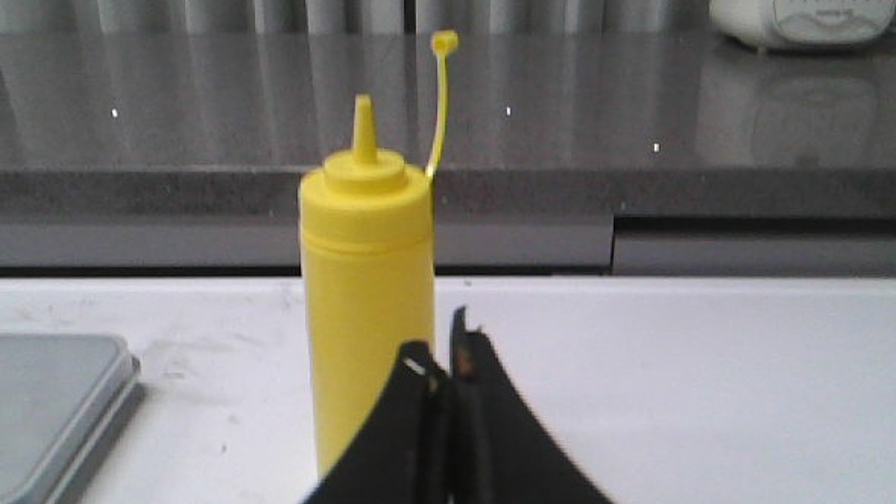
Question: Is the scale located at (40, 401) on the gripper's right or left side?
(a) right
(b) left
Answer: (b) left

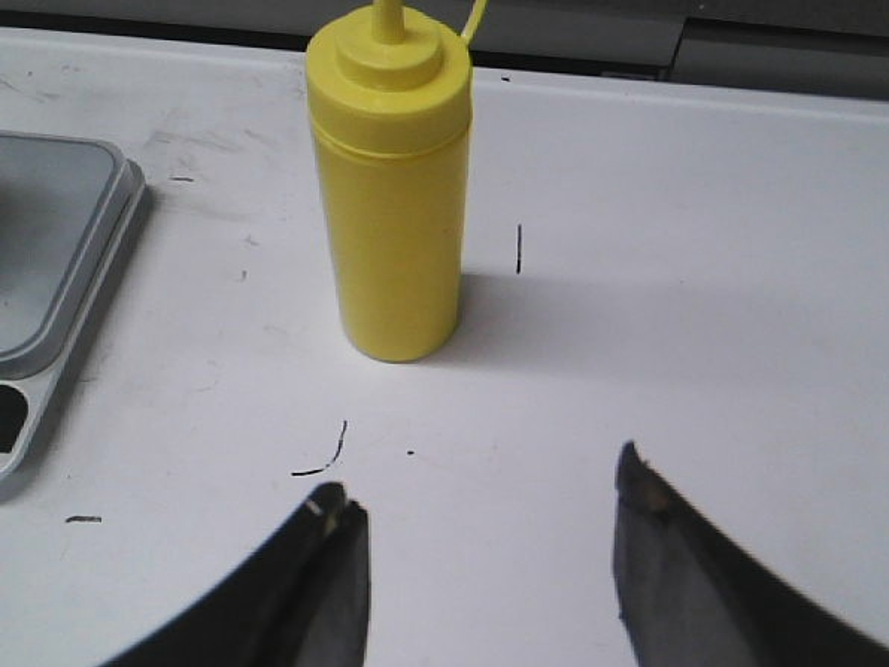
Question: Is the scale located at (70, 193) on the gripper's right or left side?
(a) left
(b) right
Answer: (a) left

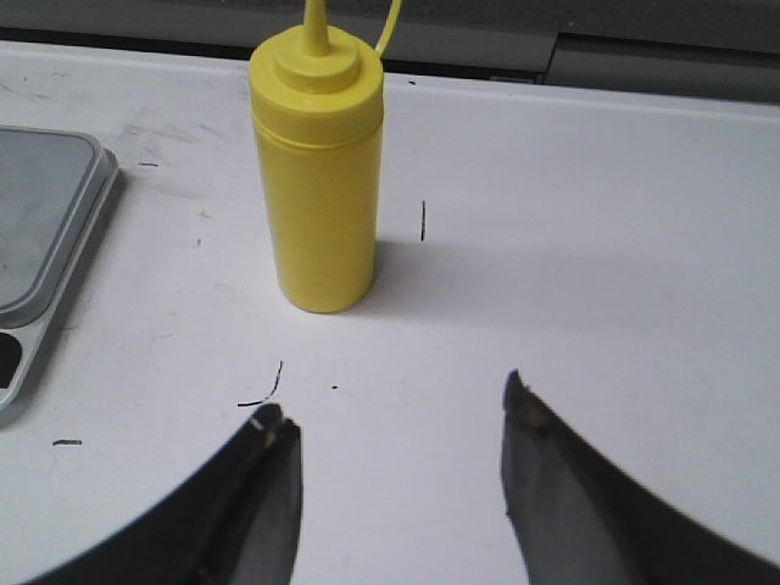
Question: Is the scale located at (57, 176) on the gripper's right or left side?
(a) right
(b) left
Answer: (b) left

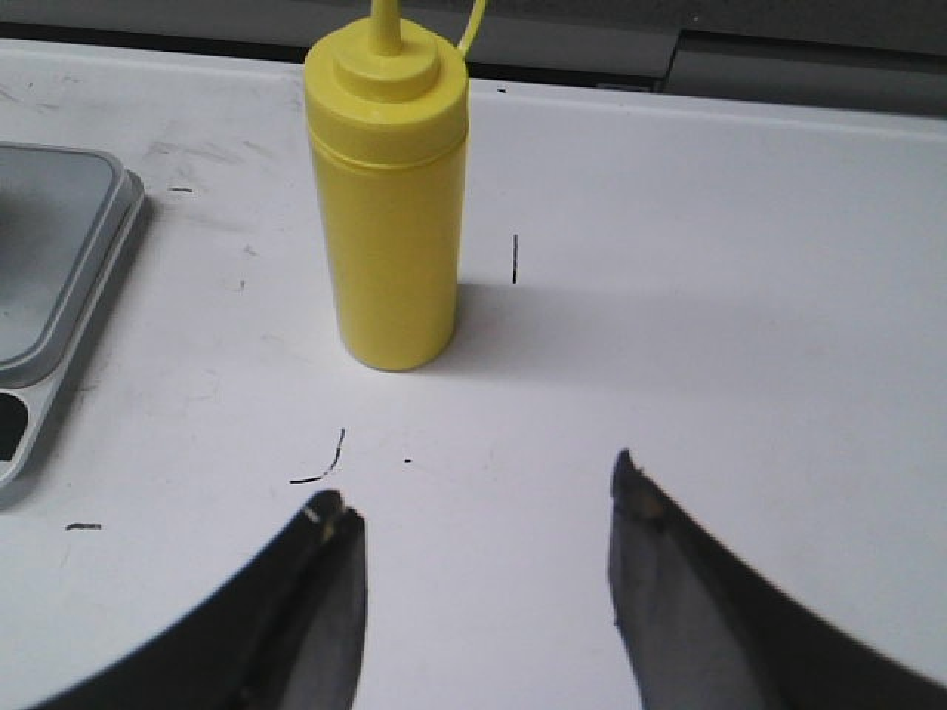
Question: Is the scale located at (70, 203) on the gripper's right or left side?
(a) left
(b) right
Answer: (a) left

